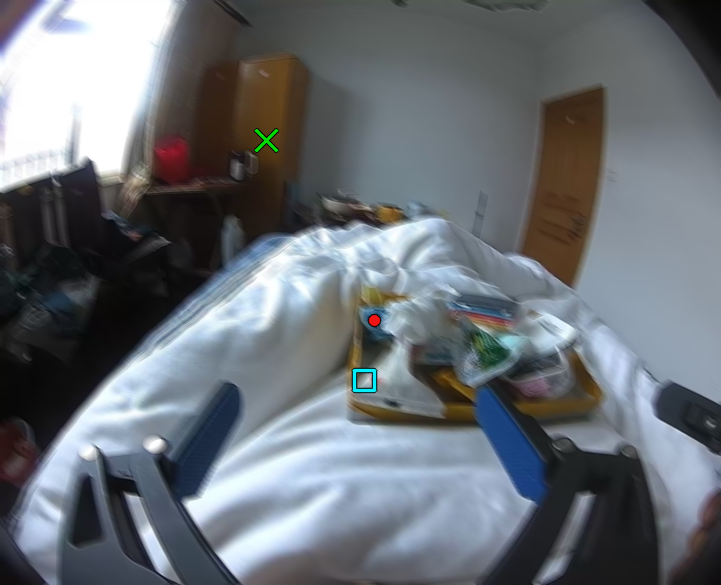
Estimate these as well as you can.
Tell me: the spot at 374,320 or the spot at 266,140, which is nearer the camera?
spot at 374,320
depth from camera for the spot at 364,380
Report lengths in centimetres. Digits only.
21.9
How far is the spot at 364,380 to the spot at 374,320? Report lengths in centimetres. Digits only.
6.2
